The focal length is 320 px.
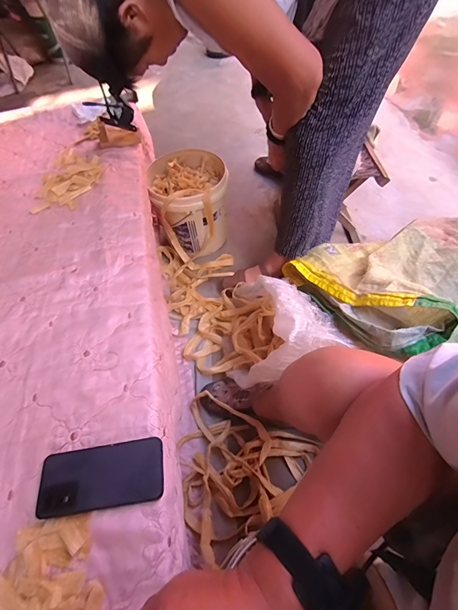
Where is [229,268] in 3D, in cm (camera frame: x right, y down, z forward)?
(0.2, -12.6, 109.7)

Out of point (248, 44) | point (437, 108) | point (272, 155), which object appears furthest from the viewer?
point (437, 108)

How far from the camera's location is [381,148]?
56.52 inches

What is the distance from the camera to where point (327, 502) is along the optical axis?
0.274 metres

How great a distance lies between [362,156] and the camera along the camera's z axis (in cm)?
93.0

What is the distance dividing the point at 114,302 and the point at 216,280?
51.6 centimetres

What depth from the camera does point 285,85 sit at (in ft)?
1.967

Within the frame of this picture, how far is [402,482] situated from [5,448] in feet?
1.683

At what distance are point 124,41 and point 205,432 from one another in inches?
33.86

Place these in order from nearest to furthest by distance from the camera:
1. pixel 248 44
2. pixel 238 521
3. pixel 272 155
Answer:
pixel 248 44
pixel 238 521
pixel 272 155

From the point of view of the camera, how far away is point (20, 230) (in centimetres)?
72.9

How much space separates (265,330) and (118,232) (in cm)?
43.0

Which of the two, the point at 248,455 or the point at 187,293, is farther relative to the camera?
the point at 187,293

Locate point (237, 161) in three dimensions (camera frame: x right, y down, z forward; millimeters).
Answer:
(38, -660, 1481)

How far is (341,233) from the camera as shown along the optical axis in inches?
46.30

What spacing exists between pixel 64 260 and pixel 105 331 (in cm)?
21.2

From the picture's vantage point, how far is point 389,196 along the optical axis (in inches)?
49.10

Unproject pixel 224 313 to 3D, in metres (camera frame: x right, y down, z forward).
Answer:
(-0.013, 0.025, 0.979)

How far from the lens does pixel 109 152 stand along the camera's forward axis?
869mm

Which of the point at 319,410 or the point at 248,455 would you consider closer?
the point at 319,410

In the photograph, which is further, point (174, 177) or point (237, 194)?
point (237, 194)

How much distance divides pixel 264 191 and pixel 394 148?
636mm

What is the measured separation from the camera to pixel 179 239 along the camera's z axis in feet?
3.551
